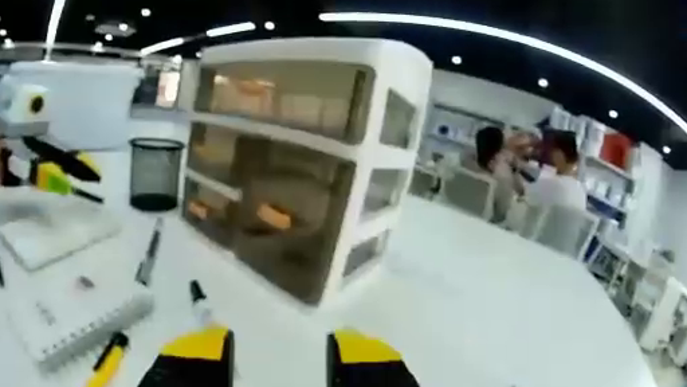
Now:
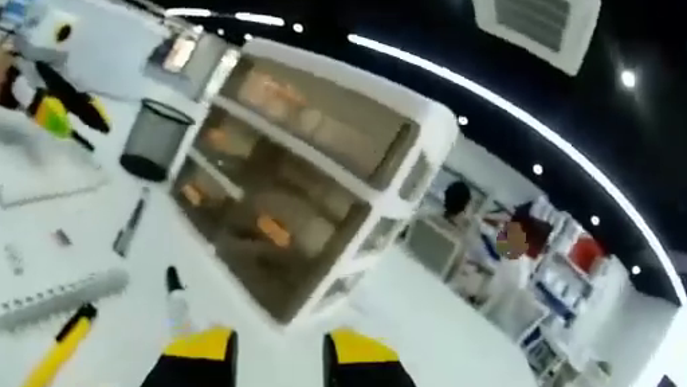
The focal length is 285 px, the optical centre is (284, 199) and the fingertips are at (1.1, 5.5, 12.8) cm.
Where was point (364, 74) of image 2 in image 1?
[313, 40]
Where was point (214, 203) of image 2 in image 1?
[220, 212]
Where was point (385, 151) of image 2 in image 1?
[349, 104]
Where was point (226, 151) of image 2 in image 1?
[215, 160]
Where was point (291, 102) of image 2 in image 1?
[258, 92]
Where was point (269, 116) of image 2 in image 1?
[242, 113]
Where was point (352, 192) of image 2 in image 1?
[334, 156]
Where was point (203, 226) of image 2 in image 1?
[218, 236]
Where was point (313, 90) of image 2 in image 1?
[273, 74]
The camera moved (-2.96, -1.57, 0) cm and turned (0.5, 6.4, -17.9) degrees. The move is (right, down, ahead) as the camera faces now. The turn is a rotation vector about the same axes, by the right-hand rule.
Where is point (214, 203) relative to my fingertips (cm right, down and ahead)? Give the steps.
Same point in image 1: (220, 212)
Lens distortion: small
With the camera's turn undone = (220, 212) rotated by (-0.5, -6.4, 17.9) degrees = (185, 189)
Shift in x = 185 - 214 = -29 px
Pixels from centre = 185 - 284 = -99 px
Depth = (focal length * move right - pixels from centre * move ahead) / shift = (285 * (-2.96) - (-99) * 0) / (-29) = (-843.6 - 0) / (-29) = -843.6 / (-29) = 29.1 cm
Right of the camera ~ -7.3 cm
Down from the camera ~ 0.4 cm
Offset = (right, down, depth) - fingertips = (-7.3, 0.4, 29.1) - (1.1, 5.5, 12.8) = (-8.4, -5.1, 16.3) cm
Would the fingertips close on that exact spot? no
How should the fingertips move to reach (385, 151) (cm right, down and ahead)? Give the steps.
Same point in image 1: (349, 104)
Lens distortion: small
With the camera's turn undone = (349, 104) rotated by (-0.5, -6.4, 17.9) degrees = (341, 128)
Shift in x = 341 - 385 = -44 px
Pixels from centre = 341 - 284 = 57 px
Depth = (focal length * move right - pixels from centre * move ahead) / shift = (285 * (-2.96) - 57 * 0) / (-44) = (-843.6 - 0) / (-44) = -843.6 / (-44) = 19.2 cm
Right of the camera ~ 7.2 cm
Down from the camera ~ -3.4 cm
Offset = (right, down, depth) - fingertips = (7.2, -3.4, 19.2) - (1.1, 5.5, 12.8) = (6.1, -8.9, 6.4) cm
Would the fingertips close on that exact spot? no
